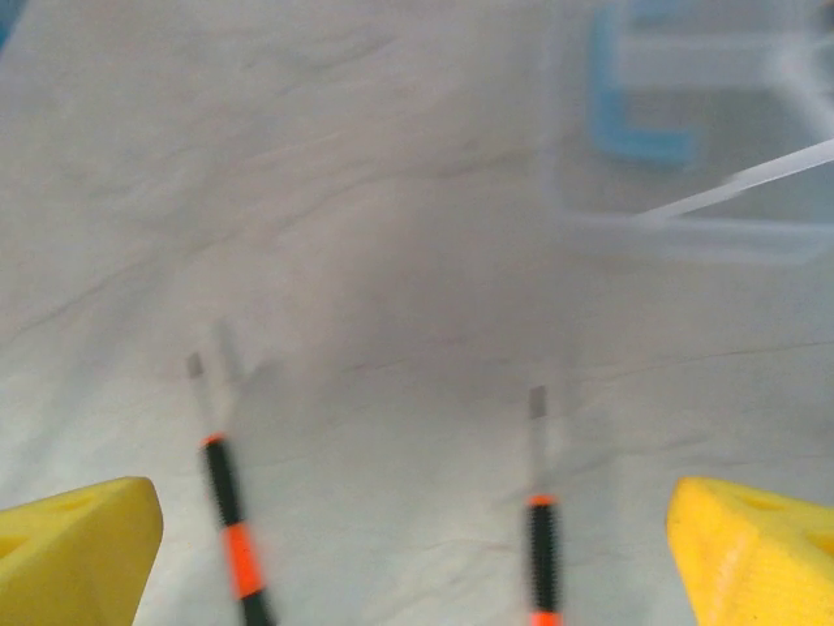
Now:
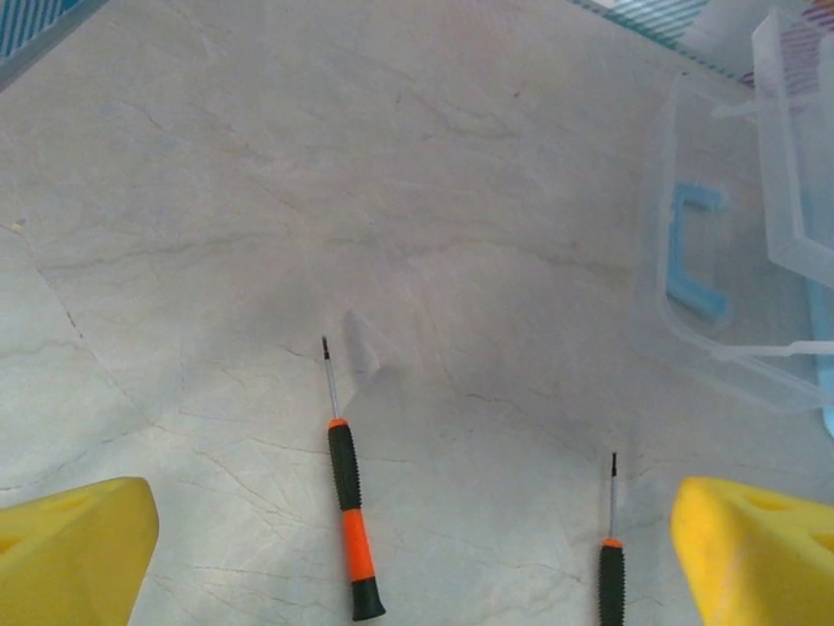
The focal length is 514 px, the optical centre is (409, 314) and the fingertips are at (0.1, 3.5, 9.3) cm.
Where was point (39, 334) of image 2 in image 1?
out of view
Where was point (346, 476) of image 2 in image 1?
[224, 491]
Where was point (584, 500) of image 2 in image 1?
[507, 453]
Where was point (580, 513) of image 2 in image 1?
[503, 470]
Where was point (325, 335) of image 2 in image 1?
[198, 351]
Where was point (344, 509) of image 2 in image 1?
[229, 524]
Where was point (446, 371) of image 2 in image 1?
[327, 348]
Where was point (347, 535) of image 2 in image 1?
[233, 551]
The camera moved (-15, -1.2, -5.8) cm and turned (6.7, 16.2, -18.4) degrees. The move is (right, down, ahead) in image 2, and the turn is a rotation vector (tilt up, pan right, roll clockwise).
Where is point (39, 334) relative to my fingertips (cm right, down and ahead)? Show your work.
In image 1: out of view, so can't triangulate
Estimated depth ≈ 26.0 cm
Right of the camera ≈ -19.0 cm
Down from the camera ≈ 1.0 cm
Offset = (right, down, depth) − fingertips = (-19.0, 1.0, 26.0) − (0.1, 3.5, 9.3) = (-19.1, -2.5, 16.7) cm
Between the fingers? no
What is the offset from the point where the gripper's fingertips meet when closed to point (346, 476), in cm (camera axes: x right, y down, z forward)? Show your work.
In image 1: (224, 491)
Lens distortion: small
With the camera's turn undone = (224, 491) rotated by (-6.7, -16.2, 18.4) degrees = (-50, 489)
Disparity in x = -50 − 346 = -396 px
Pixels from centre = -50 − 409 = -459 px
Depth = (focal length × move right − pixels from centre × move ahead) ÷ disparity = (514 × (-15) − (-459) × (-5.8)) ÷ (-396) = (-7710 − 2662.2) ÷ (-396) = -10372.2 ÷ (-396) = 26.2 cm
Right of the camera = (x − centre x) × depth ÷ focal length = (346 − 409) × 26.2 ÷ 514 = -3.2 cm
Down from the camera = (y − centre y) × depth ÷ focal length = (476 − 314) × 26.2 ÷ 514 = 8.3 cm
Offset = (right, down, depth) − fingertips = (-3.2, 8.3, 26.2) − (0.1, 3.5, 9.3) = (-3.3, 4.8, 16.9) cm
Between the fingers? no
